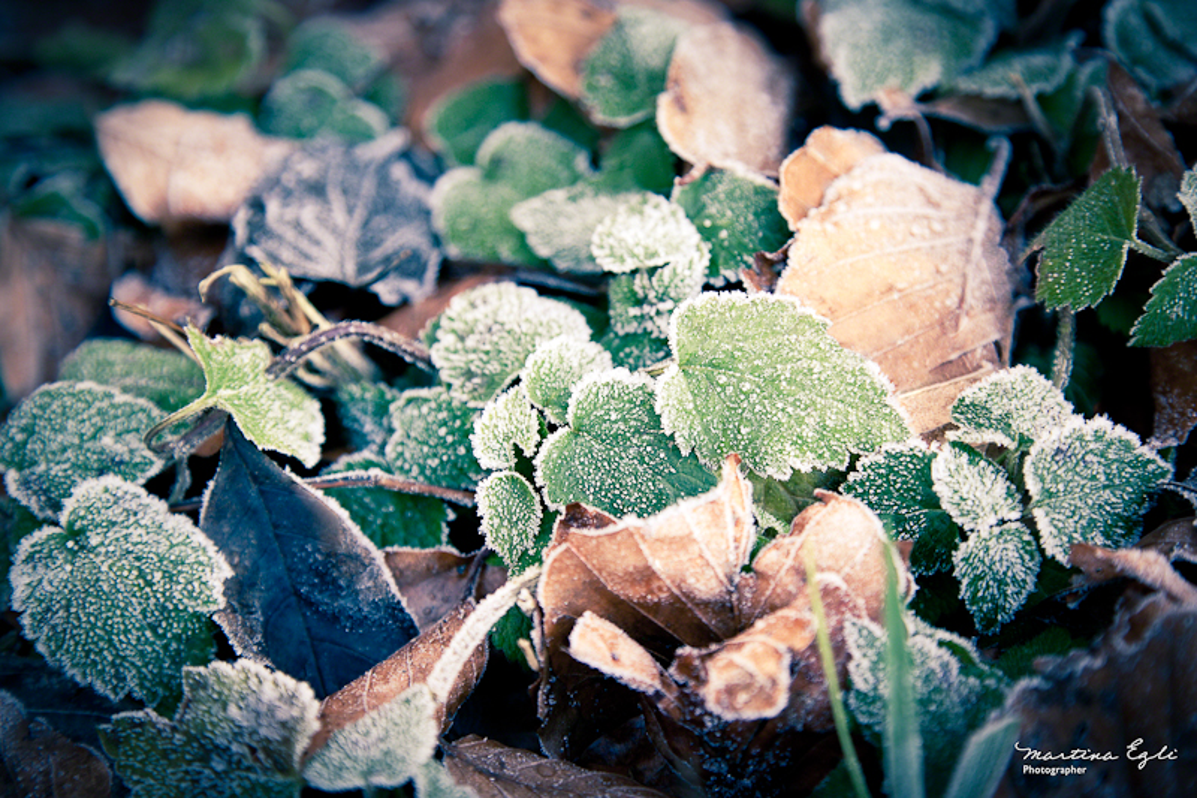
At what distance from the camera does the decaying leaf near <905, 274> appear, in centimetres?
around 15 centimeters
Looking at the picture, what's the actual width of the decaying leaf near <905, 274>, in centimetres?
around 4 centimeters
Could you tell me whether the pale brown leaf near <184, 159> would fit into a gap 5 centimeters wide? Answer yes or no.
yes
Guess how far the pale brown leaf near <184, 159> is from the lens. Report lengths in centimetres.
around 21 centimeters
